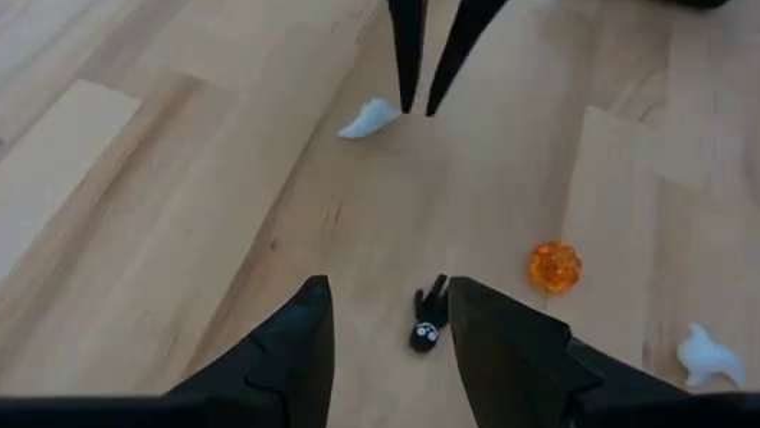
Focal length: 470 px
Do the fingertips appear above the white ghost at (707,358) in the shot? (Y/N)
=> Y
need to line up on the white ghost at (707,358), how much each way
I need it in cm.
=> right 14.5; down 7.3
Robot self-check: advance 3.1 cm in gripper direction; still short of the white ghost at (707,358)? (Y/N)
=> Y
